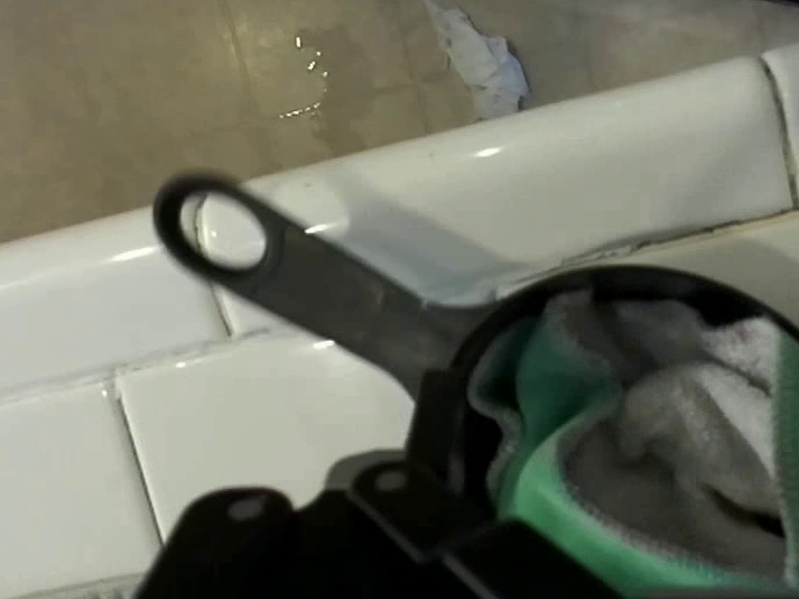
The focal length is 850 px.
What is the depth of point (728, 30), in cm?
111.0
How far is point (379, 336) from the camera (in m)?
0.219
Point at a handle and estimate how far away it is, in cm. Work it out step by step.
Pixel: (306, 280)
Edge pixels: (286, 319), (326, 241)
Apparent size = sqrt((326 - 286)**2 + (319 - 241)**2) = 88 px
Real size ~ 2.2 cm
Distance = focal length * real size / apparent size = 850 * 2.2 / 88 = 21.3 cm
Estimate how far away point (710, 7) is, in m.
1.109
